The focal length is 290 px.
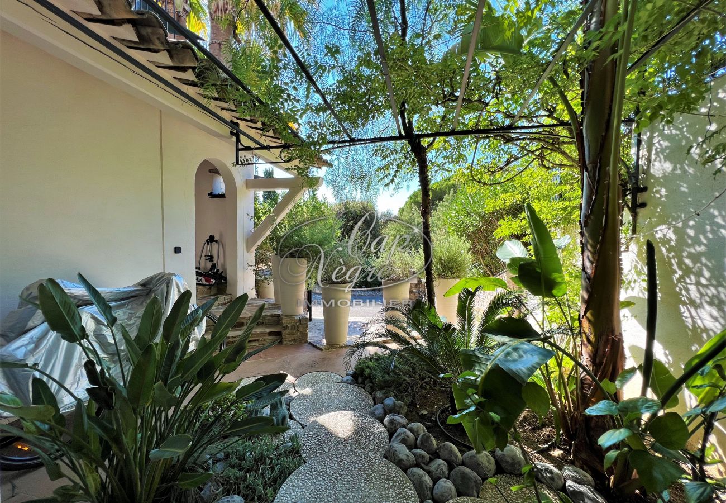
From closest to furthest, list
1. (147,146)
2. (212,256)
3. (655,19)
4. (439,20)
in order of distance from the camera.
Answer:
(655,19) → (439,20) → (147,146) → (212,256)

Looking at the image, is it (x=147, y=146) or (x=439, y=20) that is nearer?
(x=439, y=20)

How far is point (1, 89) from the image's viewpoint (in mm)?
1940

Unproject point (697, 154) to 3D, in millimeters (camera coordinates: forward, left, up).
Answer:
(1614, -1853, 537)

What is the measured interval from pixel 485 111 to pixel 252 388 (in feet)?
8.21

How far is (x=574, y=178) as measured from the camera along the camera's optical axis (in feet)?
8.69

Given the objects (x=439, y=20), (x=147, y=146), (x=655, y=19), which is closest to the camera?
(x=655, y=19)

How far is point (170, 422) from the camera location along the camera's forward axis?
1.18 m

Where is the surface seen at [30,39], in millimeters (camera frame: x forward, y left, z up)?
(1882, 2146, 1370)

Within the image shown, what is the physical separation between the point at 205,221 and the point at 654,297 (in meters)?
6.25

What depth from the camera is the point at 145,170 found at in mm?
3061

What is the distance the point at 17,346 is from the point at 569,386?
124 inches

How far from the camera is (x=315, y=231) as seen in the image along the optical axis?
4.13m

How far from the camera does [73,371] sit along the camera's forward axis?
5.83 ft

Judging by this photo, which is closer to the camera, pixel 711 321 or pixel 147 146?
pixel 711 321

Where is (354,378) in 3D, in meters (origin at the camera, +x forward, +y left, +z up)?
(2.92, 0.09, -1.27)

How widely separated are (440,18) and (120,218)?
3.23 meters

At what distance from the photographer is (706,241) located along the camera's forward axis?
5.15ft

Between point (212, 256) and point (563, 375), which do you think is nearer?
point (563, 375)

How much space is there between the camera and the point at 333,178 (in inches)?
138

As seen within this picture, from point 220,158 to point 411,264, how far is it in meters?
3.32

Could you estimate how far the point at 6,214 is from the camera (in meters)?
2.02

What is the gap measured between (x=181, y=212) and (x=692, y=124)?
447 centimetres
